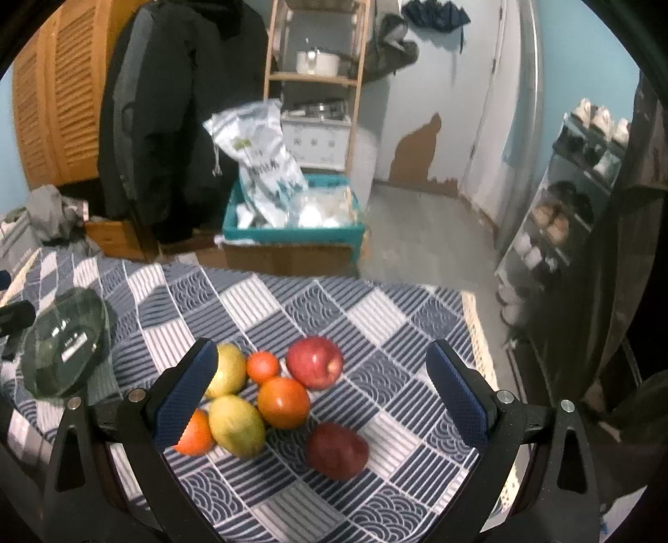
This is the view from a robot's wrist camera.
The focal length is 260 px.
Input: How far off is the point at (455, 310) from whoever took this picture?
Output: Around 40.5 cm.
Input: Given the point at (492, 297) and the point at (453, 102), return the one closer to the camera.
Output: the point at (492, 297)
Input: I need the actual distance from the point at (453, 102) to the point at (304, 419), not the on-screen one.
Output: Best guess: 178.7 cm.
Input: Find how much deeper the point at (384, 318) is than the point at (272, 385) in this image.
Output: Estimated 13.4 cm.
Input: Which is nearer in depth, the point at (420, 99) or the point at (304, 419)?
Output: the point at (304, 419)
